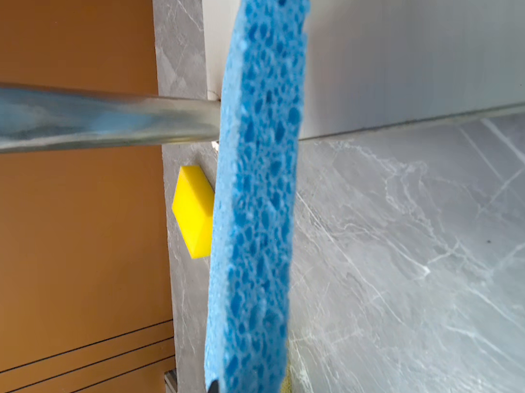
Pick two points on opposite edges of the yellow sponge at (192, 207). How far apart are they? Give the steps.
Actual size ≈ 10.3 cm
Edge pixels: (190, 255), (195, 166)
Apparent size = sqrt((195 - 190)^2 + (255 - 166)^2) = 89 px
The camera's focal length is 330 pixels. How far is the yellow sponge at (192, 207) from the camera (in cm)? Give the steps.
Depth = focal length * actual size / apparent size = 330 * 10.3 / 89 = 38.2 cm
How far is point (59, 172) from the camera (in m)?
0.515
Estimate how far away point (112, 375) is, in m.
0.603
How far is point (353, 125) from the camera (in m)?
0.130
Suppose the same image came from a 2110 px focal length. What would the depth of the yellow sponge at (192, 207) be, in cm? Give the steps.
Depth = focal length * actual size / apparent size = 2110 * 10.3 / 89 = 244.2 cm
